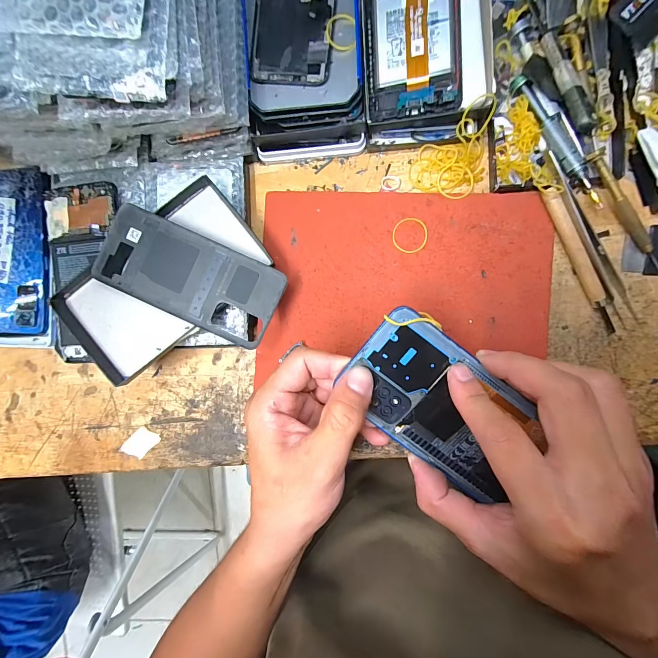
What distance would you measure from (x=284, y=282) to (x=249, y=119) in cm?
13.7

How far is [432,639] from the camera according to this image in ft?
0.723

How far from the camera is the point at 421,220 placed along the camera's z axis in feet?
0.942

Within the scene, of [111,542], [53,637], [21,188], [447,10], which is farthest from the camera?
[111,542]

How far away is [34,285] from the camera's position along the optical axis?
1.044 ft

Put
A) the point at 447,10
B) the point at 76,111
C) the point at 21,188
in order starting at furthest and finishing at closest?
the point at 21,188
the point at 447,10
the point at 76,111

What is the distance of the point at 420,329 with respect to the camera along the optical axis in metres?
0.193

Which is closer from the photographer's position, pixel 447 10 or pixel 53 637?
pixel 447 10

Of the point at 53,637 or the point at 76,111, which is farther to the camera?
the point at 53,637

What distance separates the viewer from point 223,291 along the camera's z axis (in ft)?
0.911

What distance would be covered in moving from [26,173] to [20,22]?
181 mm

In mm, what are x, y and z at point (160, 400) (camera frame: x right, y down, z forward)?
(-166, 71, 325)

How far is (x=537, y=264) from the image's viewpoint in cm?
27.5

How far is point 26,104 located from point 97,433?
0.916ft

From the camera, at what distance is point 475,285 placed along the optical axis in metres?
0.282

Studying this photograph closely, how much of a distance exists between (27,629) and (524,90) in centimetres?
88.4

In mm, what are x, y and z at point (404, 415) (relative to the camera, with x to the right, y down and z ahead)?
(47, 54, 207)

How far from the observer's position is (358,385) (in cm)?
19.1

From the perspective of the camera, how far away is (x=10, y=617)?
1.511 feet

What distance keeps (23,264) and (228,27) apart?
28.5 cm

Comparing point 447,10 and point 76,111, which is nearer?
point 76,111

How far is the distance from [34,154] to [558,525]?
44.3 cm

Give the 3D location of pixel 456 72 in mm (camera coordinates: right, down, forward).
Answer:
(99, -198, 254)
